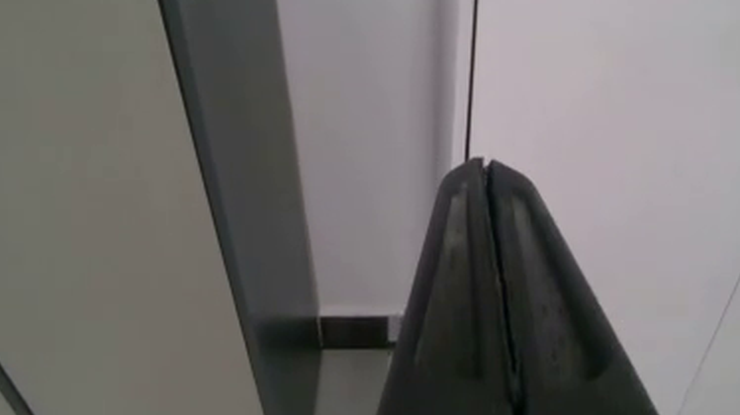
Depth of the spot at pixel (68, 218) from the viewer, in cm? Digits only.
50.4
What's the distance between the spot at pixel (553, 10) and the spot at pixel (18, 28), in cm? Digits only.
32.2
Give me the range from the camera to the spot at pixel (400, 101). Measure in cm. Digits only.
73.9
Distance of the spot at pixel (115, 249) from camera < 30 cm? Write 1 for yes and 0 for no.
0
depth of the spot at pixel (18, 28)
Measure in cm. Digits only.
41.2
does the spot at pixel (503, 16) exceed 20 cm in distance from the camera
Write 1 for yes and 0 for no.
1
